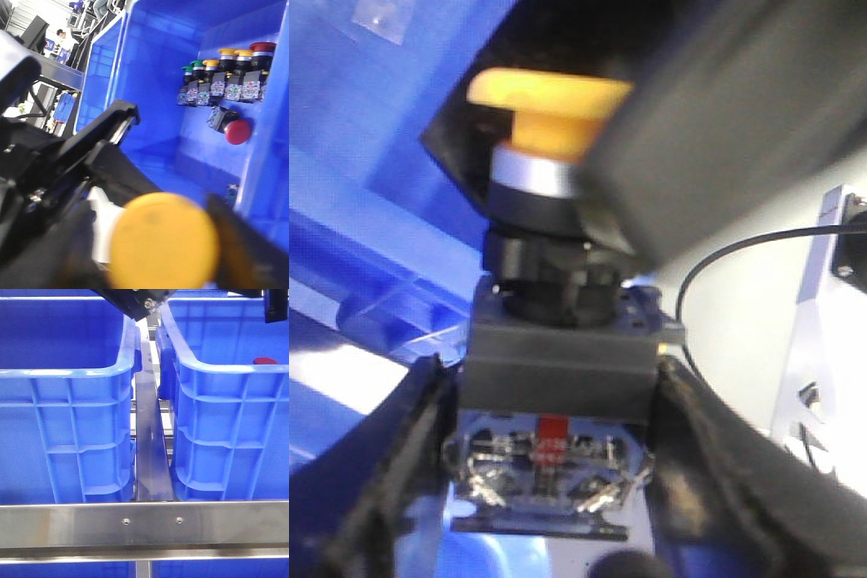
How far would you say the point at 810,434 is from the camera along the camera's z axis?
579mm

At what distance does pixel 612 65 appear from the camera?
0.351 feet

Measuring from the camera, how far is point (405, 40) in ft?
1.140

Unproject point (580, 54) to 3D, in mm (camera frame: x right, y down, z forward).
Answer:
(0, -43, 107)

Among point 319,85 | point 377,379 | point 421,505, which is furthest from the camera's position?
point 319,85

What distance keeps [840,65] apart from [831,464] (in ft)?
1.927

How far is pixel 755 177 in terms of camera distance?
80 millimetres

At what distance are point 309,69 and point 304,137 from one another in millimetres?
42

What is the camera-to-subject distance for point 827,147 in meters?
0.085

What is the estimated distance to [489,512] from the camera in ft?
0.343

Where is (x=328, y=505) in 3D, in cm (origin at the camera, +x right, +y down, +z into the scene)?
(-2.7, 2.3, 6.4)

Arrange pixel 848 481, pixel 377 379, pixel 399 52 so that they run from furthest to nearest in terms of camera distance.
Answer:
pixel 848 481
pixel 399 52
pixel 377 379

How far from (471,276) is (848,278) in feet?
1.324

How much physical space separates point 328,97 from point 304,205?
200 millimetres

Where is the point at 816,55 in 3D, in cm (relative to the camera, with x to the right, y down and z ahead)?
(3.0, -3.0, 7.7)

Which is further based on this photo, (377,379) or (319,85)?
(319,85)

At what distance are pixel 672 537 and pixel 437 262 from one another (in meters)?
0.097

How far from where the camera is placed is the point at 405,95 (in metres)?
0.340

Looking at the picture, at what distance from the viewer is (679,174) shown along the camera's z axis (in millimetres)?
73

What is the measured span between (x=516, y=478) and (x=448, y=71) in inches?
12.33

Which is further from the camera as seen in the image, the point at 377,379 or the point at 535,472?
the point at 377,379

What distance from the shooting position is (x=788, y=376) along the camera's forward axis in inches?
21.77
